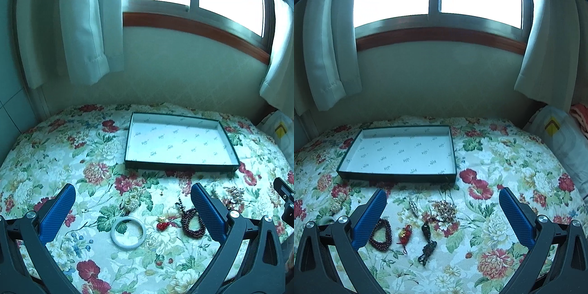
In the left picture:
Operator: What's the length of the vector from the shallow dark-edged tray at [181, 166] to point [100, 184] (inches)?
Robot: 7.9
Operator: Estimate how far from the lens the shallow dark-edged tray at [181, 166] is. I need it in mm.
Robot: 336
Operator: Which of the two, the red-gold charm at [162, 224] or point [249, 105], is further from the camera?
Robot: point [249, 105]
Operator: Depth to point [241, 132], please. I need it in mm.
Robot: 526
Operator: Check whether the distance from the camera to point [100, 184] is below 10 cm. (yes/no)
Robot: No
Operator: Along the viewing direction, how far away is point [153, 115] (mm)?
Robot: 474
